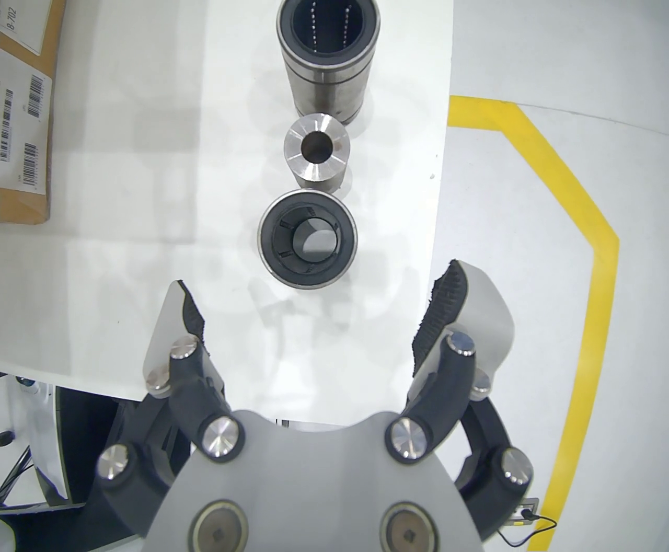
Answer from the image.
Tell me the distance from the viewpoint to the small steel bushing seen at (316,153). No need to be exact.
around 144 millimeters
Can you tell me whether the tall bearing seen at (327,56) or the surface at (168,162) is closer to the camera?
the tall bearing seen at (327,56)
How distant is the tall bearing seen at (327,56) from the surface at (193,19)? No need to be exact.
around 155 millimeters
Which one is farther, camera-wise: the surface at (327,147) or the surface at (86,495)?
the surface at (86,495)
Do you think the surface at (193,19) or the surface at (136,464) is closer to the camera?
the surface at (136,464)
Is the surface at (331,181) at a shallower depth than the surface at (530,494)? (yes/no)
yes
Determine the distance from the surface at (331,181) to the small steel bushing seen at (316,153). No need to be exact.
around 18 millimeters
